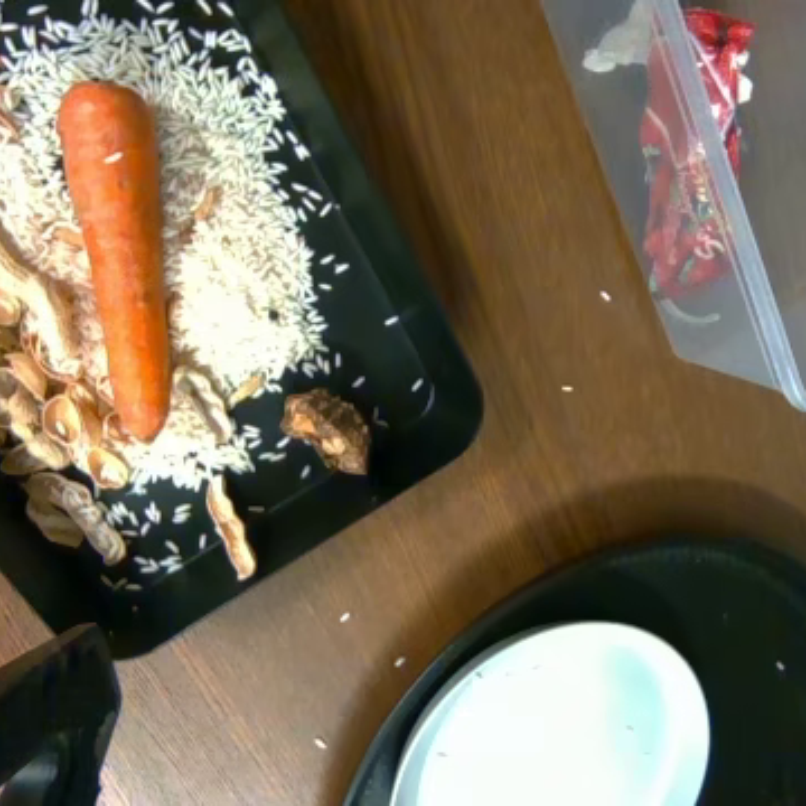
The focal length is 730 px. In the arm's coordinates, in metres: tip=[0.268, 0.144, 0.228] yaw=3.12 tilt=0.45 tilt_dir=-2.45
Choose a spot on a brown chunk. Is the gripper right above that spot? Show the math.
Brown chunk: at (325, 424)
Where the gripper would land: (284, 396)
Offset right in the image ≈ 0.015 m
Offset up in the image ≈ -0.011 m
Image right, in the arm's axes = (cos(yaw), sin(yaw)) = (cos(3.12), sin(3.12)) = (-1.000, 0.022)
Image up, in the arm's axes = (-sin(yaw), cos(yaw)) = (-0.022, -1.000)
Move = offset right × image right + offset up × image up = 0.015 × (-1.000, 0.022) + (-0.011) × (-0.022, -1.000) = (-0.015, 0.011) m
Goal = tip + move = (0.268, 0.144) + (-0.015, 0.011) = (0.253, 0.155) m
Length of the move = √((-0.015)² + 0.011²) = 0.019 m
Lined up (within 0.02 m)? 0.019 < 0.02, so yes
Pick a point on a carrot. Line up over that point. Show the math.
Carrot: at (106, 119)
Where the gripper would land: (284, 396)
Offset right in the image ≈ -0.059 m
Offset up in the image ≈ 0.104 m
Image right, in the arm's axes = (cos(yaw), sin(yaw)) = (cos(3.12), sin(3.12)) = (-1.000, 0.022)
Image up, in the arm's axes = (-sin(yaw), cos(yaw)) = (-0.022, -1.000)
Move = offset right × image right + offset up × image up = -0.059 × (-1.000, 0.022) + 0.104 × (-0.022, -1.000) = (0.057, -0.105) m
Goal = tip + move = (0.268, 0.144) + (0.057, -0.105) = (0.325, 0.039) m
Length of the move = √(0.057² + (-0.105)²) = 0.119 m
Lined up before the move (within 0.02 m)? 0.119 ≥ 0.02, so no
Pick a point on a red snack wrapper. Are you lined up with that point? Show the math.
Red snack wrapper: at (683, 242)
Where the gripper would land: (284, 396)
Offset right in the image ≈ 0.165 m
Offset up in the image ≈ 0.067 m
Image right, in the arm's axes = (cos(yaw), sin(yaw)) = (cos(3.12), sin(3.12)) = (-1.000, 0.022)
Image up, in the arm's axes = (-sin(yaw), cos(yaw)) = (-0.022, -1.000)
Move = offset right × image right + offset up × image up = 0.165 × (-1.000, 0.022) + 0.067 × (-0.022, -1.000) = (-0.166, -0.063) m
Goal = tip + move = (0.268, 0.144) + (-0.166, -0.063) = (0.102, 0.081) m
Length of the move = √((-0.166)² + (-0.063)²) = 0.178 m
Lined up (within 0.02 m)? 0.178 ≥ 0.02, so no
